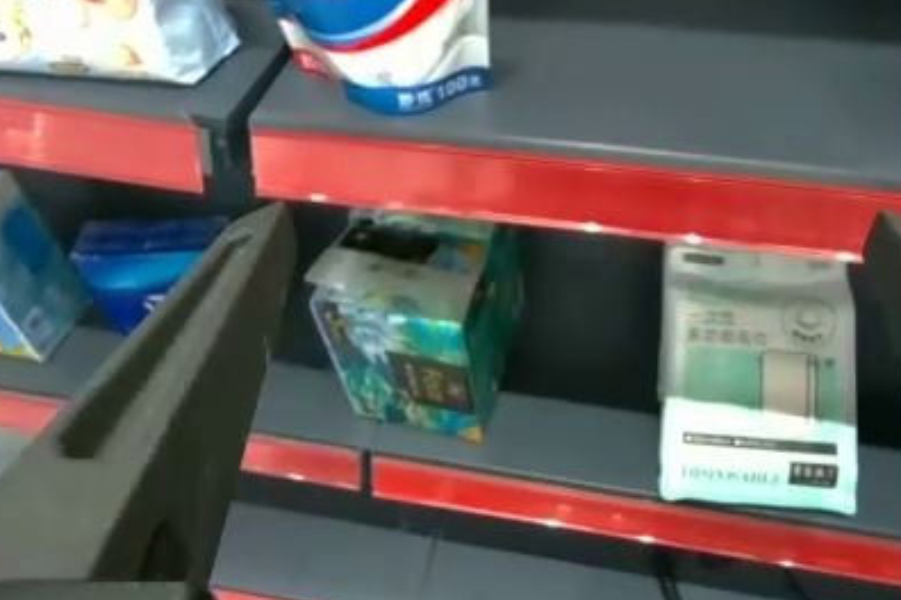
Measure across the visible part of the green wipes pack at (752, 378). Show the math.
True size ~ 17.1 cm
Edge pixels: (660, 375), (853, 383)
Size in pixels = sqrt((853 - 660)**2 + (383 - 375)**2) = 193 px
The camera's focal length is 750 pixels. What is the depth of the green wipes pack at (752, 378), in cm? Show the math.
Distance from the camera = focal length * true size / size in pixels = 750 * 17.1 / 193 = 66.5 cm
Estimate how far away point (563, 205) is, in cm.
41.6
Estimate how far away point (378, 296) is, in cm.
59.0
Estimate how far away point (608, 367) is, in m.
0.771
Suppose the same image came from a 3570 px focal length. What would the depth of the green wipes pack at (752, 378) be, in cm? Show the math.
Distance from the camera = focal length * true size / size in pixels = 3570 * 17.1 / 193 = 316.3 cm
